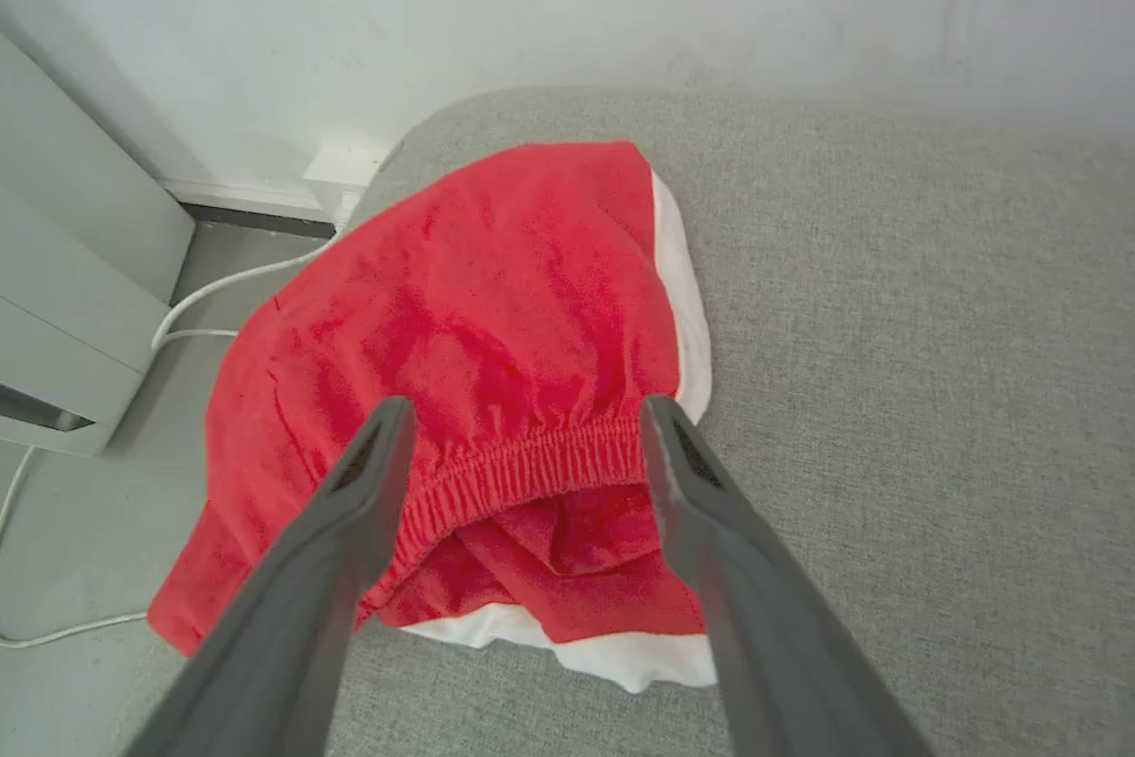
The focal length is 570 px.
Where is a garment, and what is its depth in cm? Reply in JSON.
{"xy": [459, 322], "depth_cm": 19.5}
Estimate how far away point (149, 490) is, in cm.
68.8
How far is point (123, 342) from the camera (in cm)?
72.4
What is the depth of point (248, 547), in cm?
17.3
